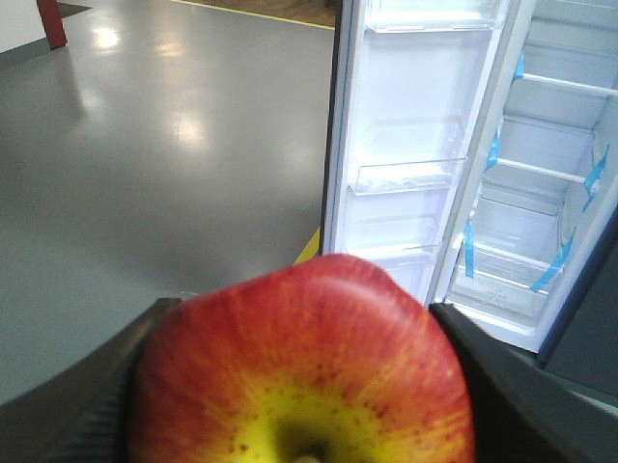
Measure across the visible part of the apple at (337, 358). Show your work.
True size ≈ 6.0 cm
Edges: (139, 358), (457, 358)
Size in pixels = 457 − 139 = 318 px
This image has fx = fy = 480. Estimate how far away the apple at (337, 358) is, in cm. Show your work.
Depth = focal length × true size / size in pixels = 480 × 6.0 / 318 = 9.1 cm
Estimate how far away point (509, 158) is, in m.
1.678
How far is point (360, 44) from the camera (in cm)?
95.1
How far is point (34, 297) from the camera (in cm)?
171.7
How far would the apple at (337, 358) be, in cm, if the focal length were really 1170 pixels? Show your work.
Depth = focal length × true size / size in pixels = 1170 × 6.0 / 318 = 22.1 cm
